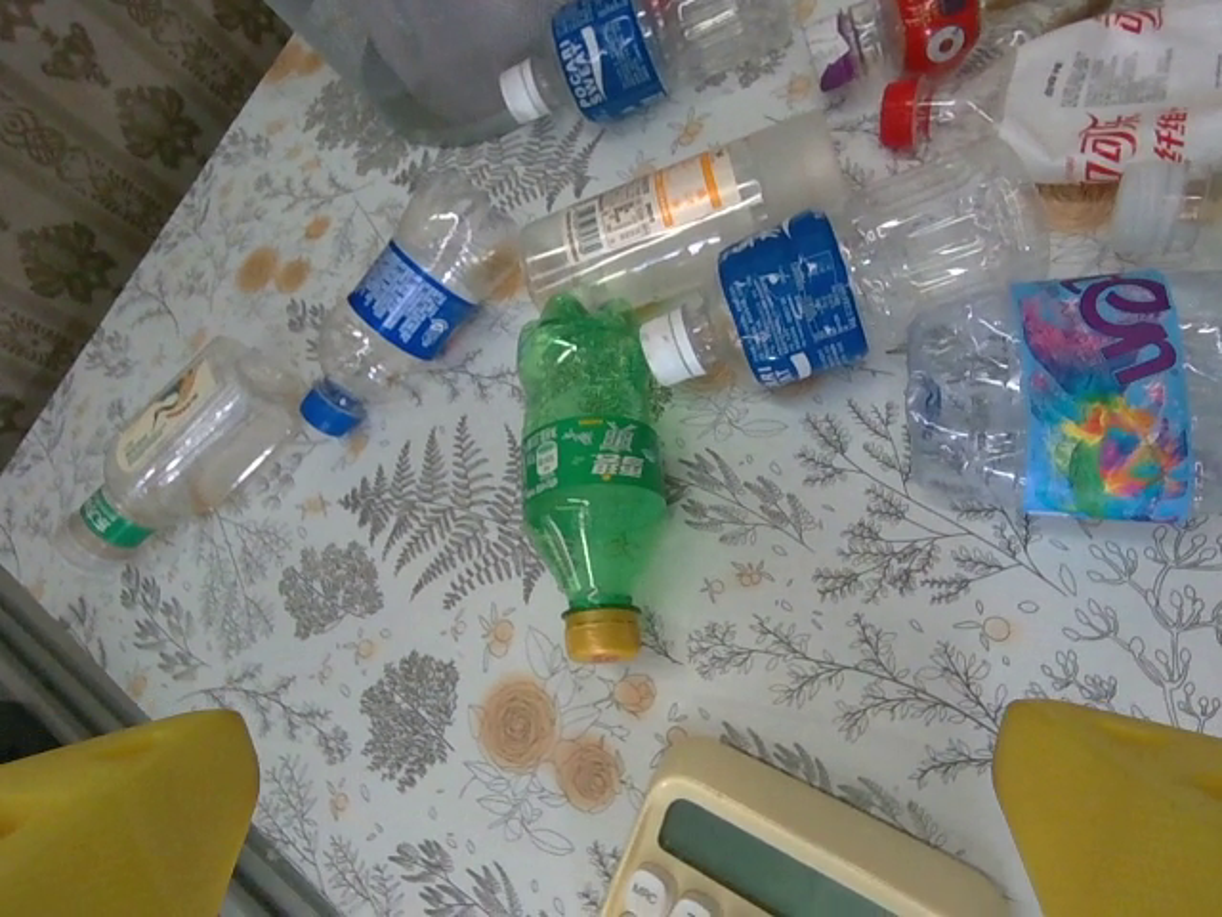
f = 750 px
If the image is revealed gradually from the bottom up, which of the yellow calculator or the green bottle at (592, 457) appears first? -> the yellow calculator
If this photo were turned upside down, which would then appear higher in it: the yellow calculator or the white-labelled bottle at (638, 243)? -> the yellow calculator
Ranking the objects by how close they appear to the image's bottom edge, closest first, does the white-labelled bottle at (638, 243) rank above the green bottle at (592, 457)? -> no
